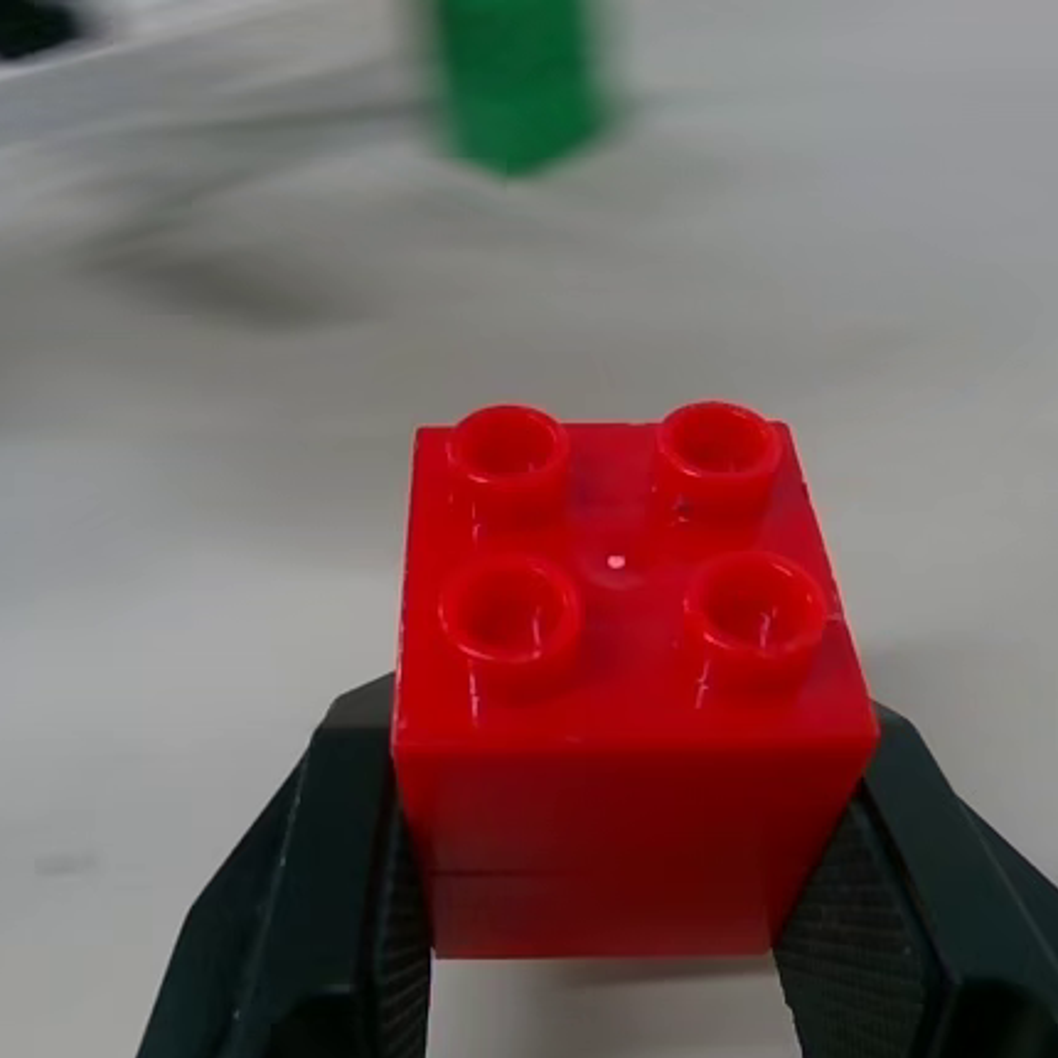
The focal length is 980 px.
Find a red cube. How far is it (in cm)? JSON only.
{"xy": [636, 731], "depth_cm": 6.4}
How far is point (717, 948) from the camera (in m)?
0.082
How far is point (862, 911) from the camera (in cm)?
6.6
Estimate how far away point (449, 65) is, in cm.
21.0
